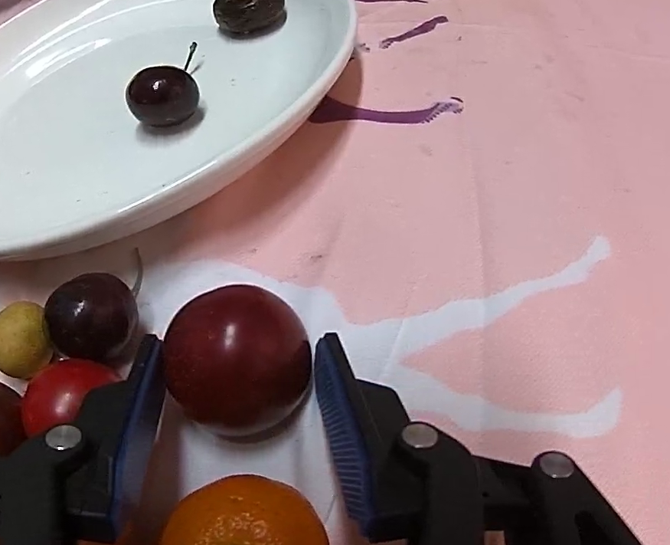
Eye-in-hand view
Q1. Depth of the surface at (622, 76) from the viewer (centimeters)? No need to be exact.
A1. 20 centimeters

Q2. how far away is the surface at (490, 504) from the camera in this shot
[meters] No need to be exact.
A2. 0.07 meters

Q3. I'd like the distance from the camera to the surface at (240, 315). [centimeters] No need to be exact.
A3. 11 centimeters

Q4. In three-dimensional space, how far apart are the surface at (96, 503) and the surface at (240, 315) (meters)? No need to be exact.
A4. 0.05 meters

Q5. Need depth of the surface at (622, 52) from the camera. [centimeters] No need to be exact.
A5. 21 centimeters

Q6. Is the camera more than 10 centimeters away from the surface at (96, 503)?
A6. no

